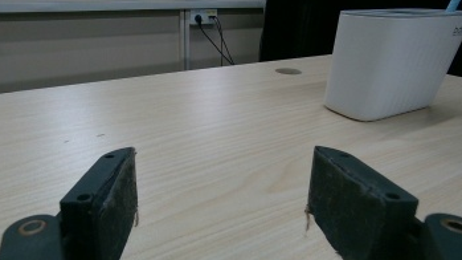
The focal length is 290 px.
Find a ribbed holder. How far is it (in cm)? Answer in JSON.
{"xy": [395, 61], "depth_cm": 29.4}
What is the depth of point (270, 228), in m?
0.180
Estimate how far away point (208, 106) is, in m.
0.363
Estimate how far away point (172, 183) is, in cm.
22.0
